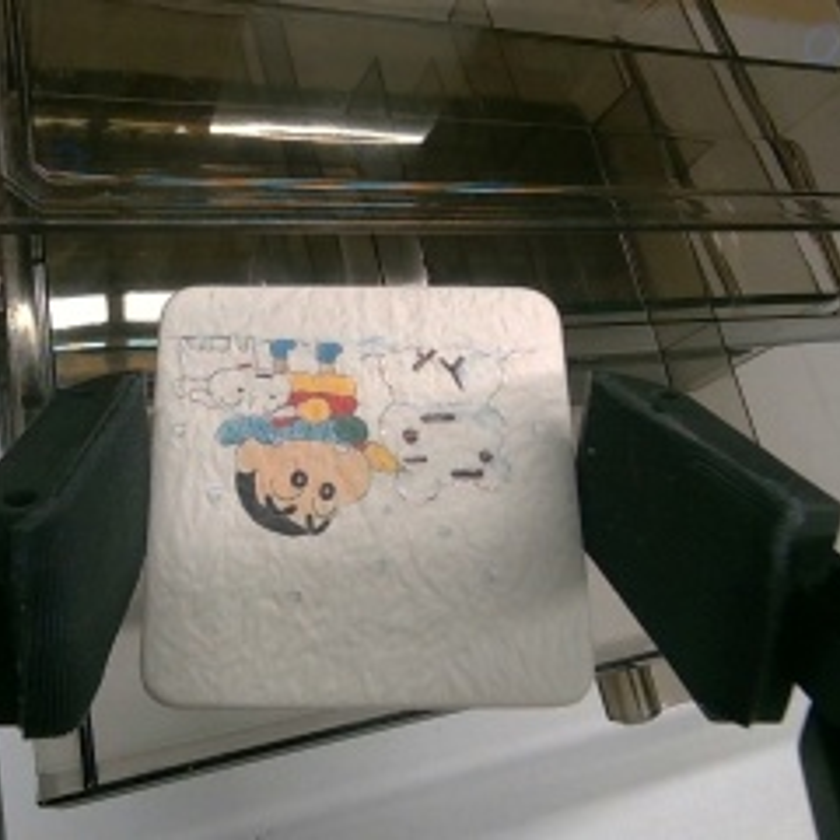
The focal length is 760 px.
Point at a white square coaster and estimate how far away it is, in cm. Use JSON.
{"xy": [362, 568], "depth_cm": 9.5}
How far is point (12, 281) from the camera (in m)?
0.114
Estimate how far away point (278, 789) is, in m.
0.191
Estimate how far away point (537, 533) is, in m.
0.097
